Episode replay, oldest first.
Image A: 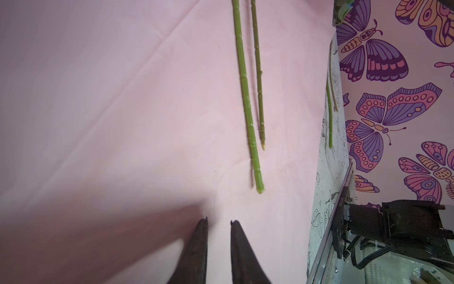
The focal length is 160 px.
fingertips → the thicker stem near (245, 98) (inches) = 4
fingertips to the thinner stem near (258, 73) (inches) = 5
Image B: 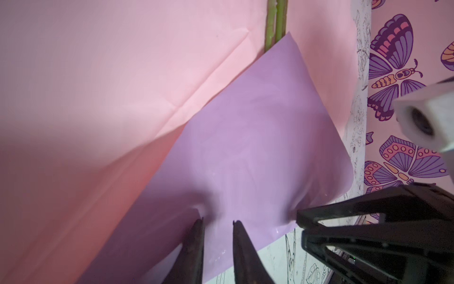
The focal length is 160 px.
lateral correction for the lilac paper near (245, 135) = right
